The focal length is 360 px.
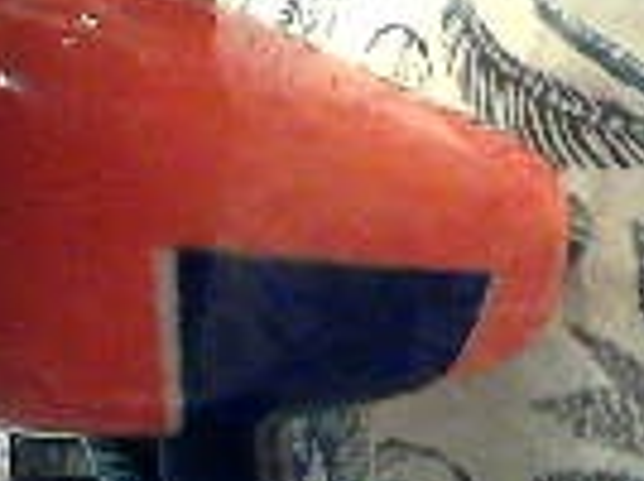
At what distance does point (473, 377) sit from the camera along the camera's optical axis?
7.0cm

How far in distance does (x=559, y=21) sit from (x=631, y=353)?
6.9cm

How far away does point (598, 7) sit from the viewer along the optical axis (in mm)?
49

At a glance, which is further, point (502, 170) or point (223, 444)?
point (223, 444)

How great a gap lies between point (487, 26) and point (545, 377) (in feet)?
0.27

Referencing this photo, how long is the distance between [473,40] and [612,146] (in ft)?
0.15

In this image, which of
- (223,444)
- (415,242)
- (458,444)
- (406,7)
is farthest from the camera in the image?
(223,444)

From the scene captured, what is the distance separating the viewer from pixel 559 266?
2.14 inches

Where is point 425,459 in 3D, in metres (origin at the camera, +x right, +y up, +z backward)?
(0.022, -0.053, -0.079)

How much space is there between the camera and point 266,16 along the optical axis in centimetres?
22.9

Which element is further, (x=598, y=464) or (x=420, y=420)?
(x=420, y=420)

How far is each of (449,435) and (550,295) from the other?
41 mm

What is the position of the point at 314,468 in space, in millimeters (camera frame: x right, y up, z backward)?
(-6, -79, -118)

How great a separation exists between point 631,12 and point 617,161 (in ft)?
0.10

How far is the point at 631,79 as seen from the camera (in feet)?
0.15

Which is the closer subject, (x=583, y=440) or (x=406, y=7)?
(x=583, y=440)

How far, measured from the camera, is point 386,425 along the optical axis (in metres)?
0.09

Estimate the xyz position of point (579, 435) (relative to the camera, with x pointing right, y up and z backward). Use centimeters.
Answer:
(4.2, -3.7, -5.0)

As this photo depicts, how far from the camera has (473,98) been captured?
7.6 cm

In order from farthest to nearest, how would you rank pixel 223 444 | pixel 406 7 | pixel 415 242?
pixel 223 444 → pixel 406 7 → pixel 415 242

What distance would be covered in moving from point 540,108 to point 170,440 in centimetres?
15.9

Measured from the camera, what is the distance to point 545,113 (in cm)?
6.0

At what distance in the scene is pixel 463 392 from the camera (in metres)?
0.07
